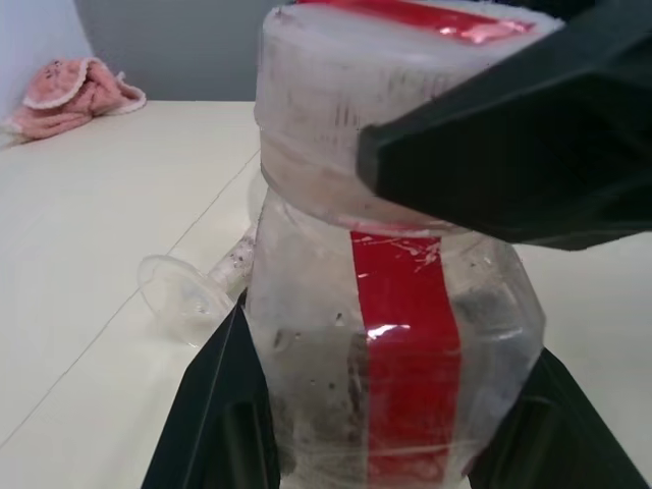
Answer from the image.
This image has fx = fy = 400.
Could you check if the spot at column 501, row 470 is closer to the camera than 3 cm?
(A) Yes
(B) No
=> B
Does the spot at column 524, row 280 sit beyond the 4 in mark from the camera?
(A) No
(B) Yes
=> A
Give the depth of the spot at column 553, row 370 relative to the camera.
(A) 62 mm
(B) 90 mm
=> A
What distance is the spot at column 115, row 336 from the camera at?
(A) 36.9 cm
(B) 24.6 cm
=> B
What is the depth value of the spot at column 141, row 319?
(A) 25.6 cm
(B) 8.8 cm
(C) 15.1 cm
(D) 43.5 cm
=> A
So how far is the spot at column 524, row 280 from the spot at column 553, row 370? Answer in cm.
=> 1.4 cm
